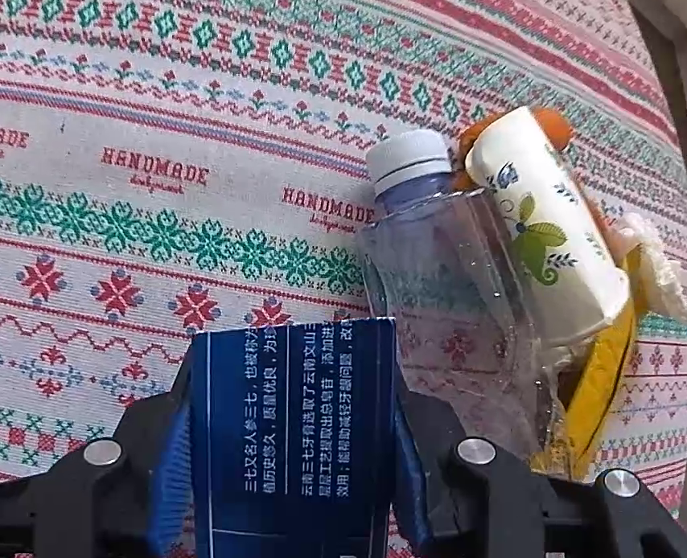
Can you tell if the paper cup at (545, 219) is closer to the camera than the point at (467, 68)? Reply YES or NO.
YES

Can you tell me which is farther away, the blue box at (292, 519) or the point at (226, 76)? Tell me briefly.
The more distant is the point at (226, 76).

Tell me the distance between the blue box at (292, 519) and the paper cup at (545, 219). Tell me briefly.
About 126 millimetres apart.

